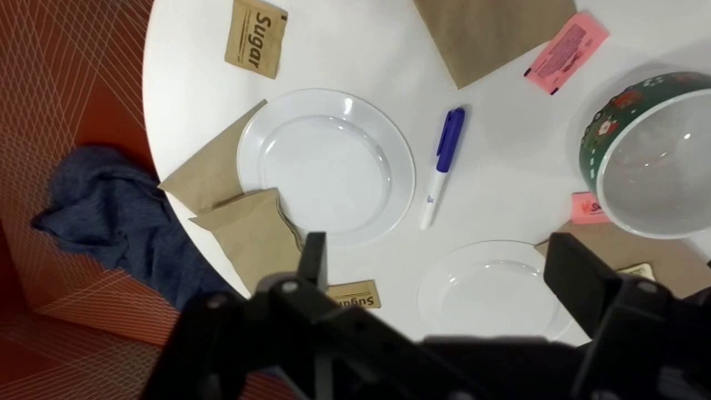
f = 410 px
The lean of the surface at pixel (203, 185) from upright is 89°.
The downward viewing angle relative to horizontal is 58°.
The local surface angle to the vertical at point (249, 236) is 86°.
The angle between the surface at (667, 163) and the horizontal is 51°.
